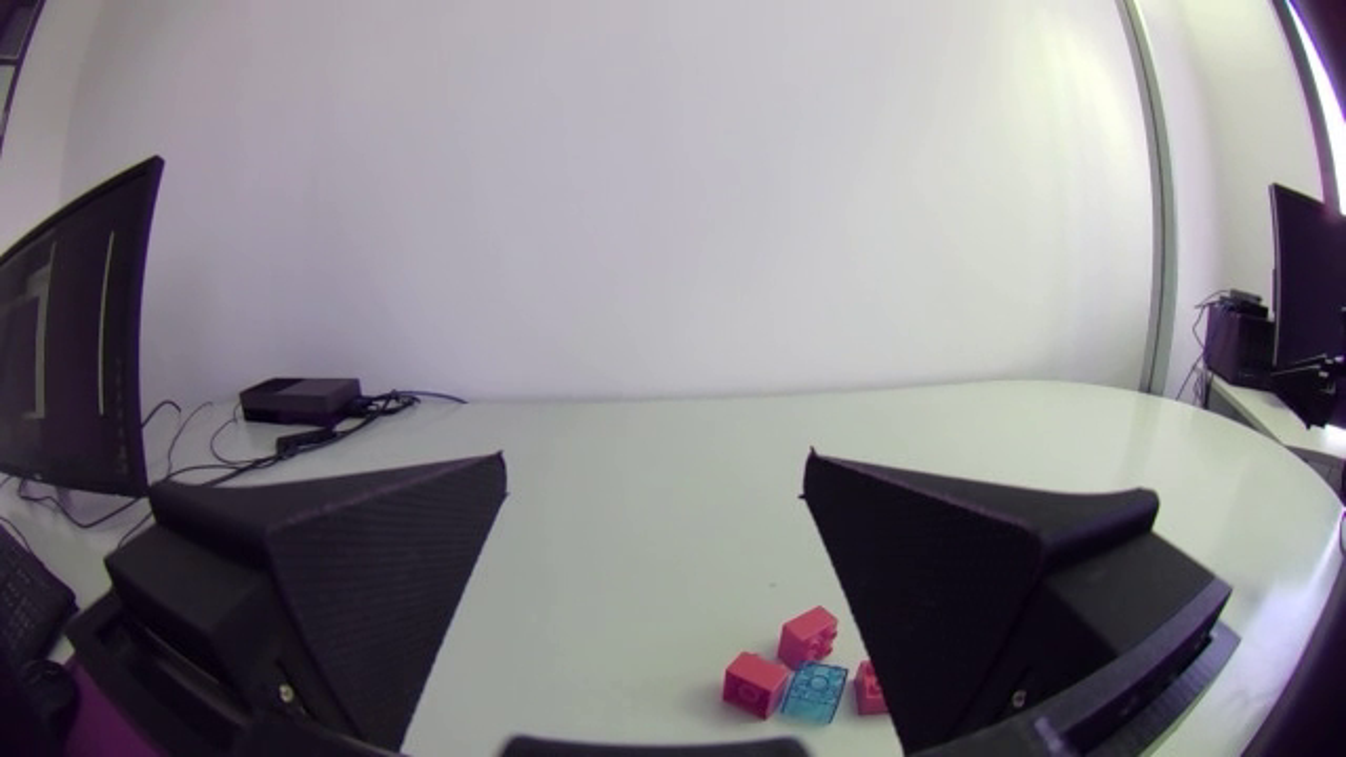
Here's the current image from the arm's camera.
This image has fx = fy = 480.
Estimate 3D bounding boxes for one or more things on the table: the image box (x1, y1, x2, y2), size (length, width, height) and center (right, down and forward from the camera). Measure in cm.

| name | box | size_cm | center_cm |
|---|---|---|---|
| translucent blue cube | [780, 662, 848, 725] | [3.1, 3.0, 2.1] | [8.5, 18.7, 22.8] |
| red plastic cube | [721, 652, 791, 719] | [3.3, 1.9, 3.3] | [5.0, 18.1, 23.2] |

